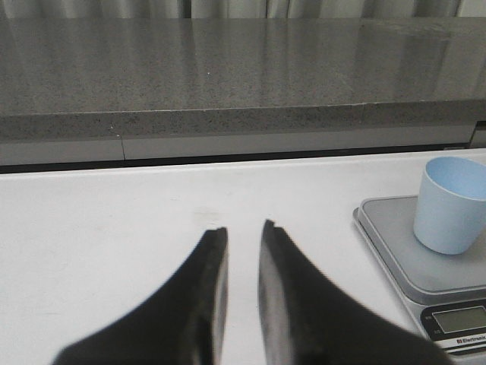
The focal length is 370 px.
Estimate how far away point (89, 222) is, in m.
0.480
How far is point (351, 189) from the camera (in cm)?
55.0
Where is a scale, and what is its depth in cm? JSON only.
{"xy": [441, 288], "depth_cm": 35.6}
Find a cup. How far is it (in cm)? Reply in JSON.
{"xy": [449, 222], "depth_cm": 36.2}
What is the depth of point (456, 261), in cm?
38.4
